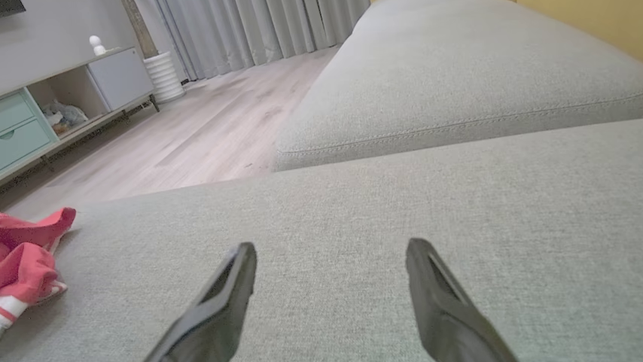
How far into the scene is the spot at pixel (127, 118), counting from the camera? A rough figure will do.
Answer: roughly 3146 mm
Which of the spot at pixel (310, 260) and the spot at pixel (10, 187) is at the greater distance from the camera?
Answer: the spot at pixel (10, 187)
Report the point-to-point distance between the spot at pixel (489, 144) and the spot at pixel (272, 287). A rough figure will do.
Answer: roughly 232 mm
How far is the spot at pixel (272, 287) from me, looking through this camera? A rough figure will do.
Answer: roughly 215 mm
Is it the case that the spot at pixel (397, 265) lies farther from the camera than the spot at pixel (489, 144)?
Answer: no
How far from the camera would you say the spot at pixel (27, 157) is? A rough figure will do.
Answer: roughly 1979 mm
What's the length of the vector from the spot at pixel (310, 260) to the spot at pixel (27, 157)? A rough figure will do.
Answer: roughly 2342 mm
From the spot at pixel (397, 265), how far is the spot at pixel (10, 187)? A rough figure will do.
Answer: roughly 2781 mm
